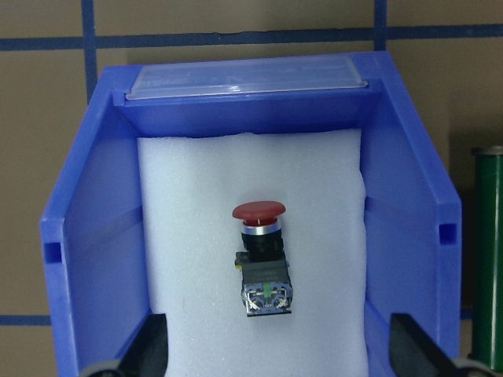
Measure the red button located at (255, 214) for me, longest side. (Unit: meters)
Approximately 0.034 m.

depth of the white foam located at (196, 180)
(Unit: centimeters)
Approximately 28.2 cm.

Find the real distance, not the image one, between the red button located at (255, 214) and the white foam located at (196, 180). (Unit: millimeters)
Approximately 62 mm.

